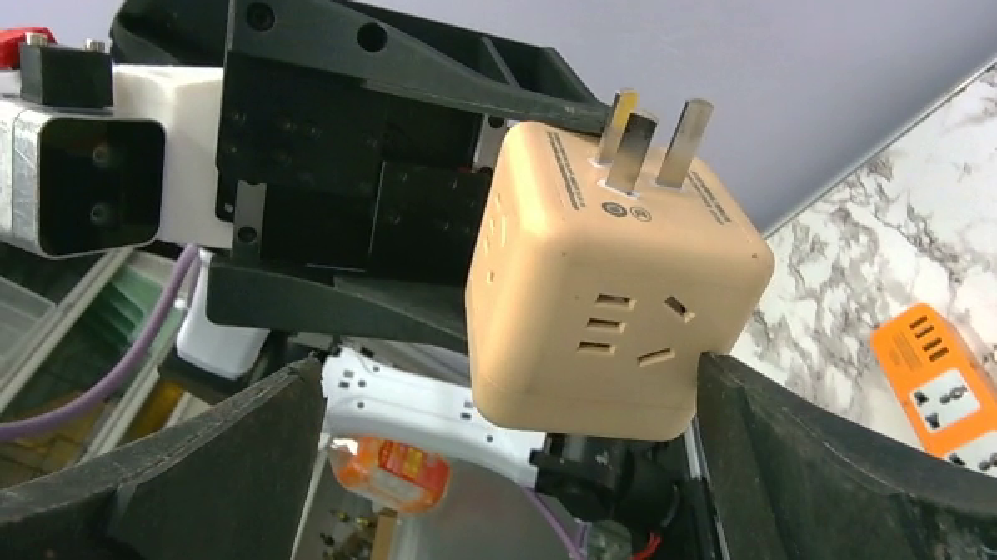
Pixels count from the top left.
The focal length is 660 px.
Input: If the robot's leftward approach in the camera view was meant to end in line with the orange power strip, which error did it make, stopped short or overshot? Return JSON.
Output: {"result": "overshot"}
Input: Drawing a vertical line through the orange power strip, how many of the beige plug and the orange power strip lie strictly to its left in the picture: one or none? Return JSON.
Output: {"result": "one"}
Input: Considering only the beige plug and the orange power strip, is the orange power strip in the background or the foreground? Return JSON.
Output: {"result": "the background"}
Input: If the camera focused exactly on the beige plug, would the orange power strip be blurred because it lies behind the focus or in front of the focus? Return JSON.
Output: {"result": "behind the focus"}
